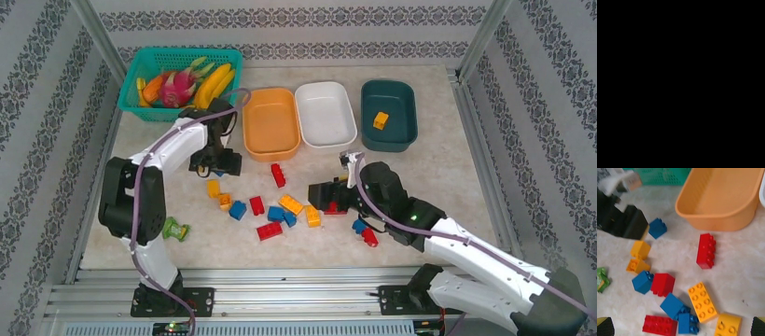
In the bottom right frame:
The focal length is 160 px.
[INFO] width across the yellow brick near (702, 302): 32 millimetres
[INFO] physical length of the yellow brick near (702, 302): 65 millimetres
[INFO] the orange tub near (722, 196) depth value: 370 millimetres
